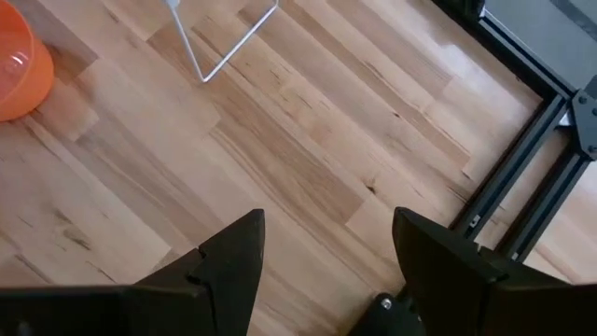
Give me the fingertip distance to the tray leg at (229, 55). About 276 mm.
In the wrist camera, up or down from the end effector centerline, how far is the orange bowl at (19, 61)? 51 mm up.
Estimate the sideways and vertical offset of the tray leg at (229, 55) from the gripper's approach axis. 92 mm left, 56 mm up.
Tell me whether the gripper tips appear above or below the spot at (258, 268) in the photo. Above.
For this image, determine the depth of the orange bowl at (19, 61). About 299 mm.
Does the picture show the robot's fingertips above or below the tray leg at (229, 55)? Below.
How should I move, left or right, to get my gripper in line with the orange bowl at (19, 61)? Left.
